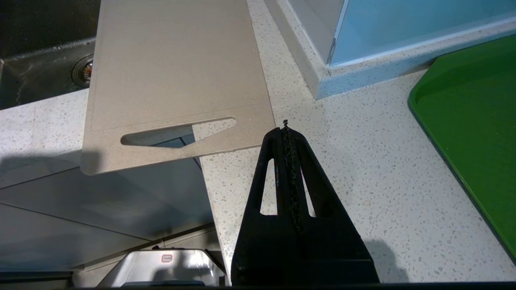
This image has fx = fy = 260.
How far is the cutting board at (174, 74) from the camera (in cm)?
37.2
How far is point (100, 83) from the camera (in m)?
0.371
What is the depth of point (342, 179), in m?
0.301
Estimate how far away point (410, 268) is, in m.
0.259
